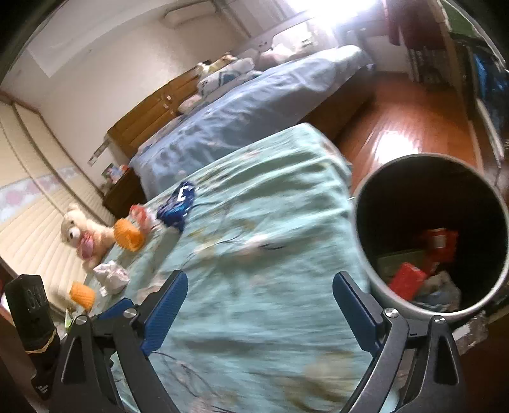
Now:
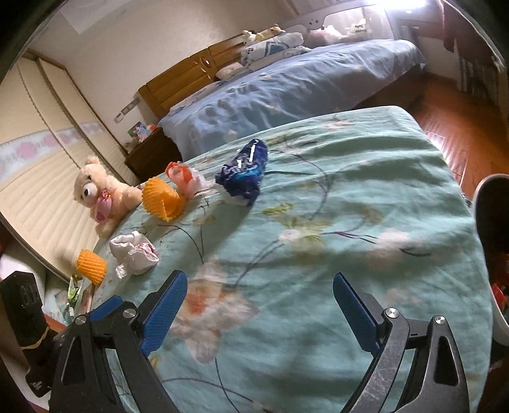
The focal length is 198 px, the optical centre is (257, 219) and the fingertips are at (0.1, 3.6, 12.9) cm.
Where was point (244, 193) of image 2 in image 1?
[173, 224]
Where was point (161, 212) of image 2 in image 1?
[128, 244]
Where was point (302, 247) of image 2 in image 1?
[204, 254]
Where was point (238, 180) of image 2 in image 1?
[169, 216]
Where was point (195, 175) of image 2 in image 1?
[149, 214]
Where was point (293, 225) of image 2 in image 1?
[203, 241]
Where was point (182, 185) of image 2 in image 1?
[141, 223]
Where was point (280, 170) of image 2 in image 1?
[202, 202]
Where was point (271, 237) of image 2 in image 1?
[190, 251]
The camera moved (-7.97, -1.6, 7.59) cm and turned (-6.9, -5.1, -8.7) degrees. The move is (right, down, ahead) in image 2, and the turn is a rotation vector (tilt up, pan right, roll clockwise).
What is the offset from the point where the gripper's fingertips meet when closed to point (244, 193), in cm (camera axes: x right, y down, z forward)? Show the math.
Match in image 1: (173, 224)
Lens distortion: too large to triangulate
Depth ≈ 19.8 cm
Right of the camera = (x - centre x) * depth / focal length = (244 - 257) * 19.8 / 198 = -1.3 cm
Down from the camera = (y - centre y) * depth / focal length = (193 - 219) * 19.8 / 198 = -2.6 cm
From the fingertips = (right, down, depth) - fingertips = (-1.3, -2.6, 19.8) - (0.1, 3.6, 12.9) = (-1.4, -6.2, 6.9) cm
Is that point where the fingertips would close? no
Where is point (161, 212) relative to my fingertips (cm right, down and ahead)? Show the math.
Match in image 1: (128, 244)
Lens distortion: too large to triangulate
Depth ≈ 25.9 cm
Right of the camera ≈ -13.7 cm
Down from the camera ≈ -1.1 cm
From the fingertips = (right, down, depth) - fingertips = (-13.7, -1.1, 25.9) - (0.1, 3.6, 12.9) = (-13.8, -4.7, 13.0) cm
Is that point where the fingertips would close? no
